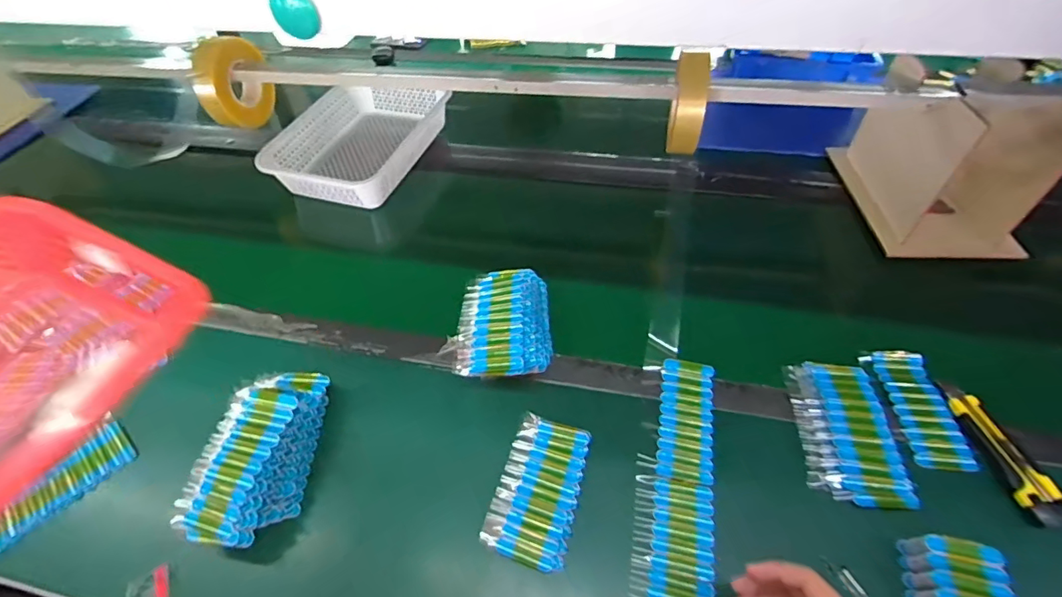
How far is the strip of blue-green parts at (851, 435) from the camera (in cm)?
56.3
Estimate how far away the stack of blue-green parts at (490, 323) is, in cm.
65.6
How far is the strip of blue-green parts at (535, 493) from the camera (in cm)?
53.9
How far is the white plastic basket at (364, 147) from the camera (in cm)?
97.8
